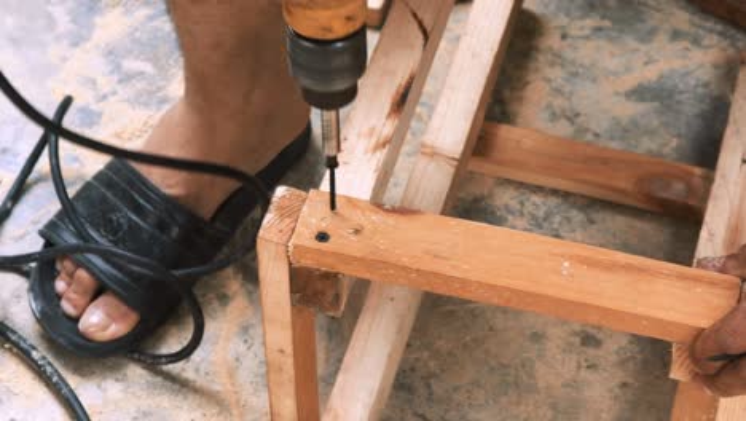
required jaw opening for the sandal strap = 9 cm
the wooden slat near (510,268) depth (from camera) = 69 cm
object width the wooden slat near (510,268) = 4 cm
the wooden slat near (510,268) len = 25 cm
longest extent of the drill bit = 6 cm
further back: the drill bit or the black sandal = the black sandal
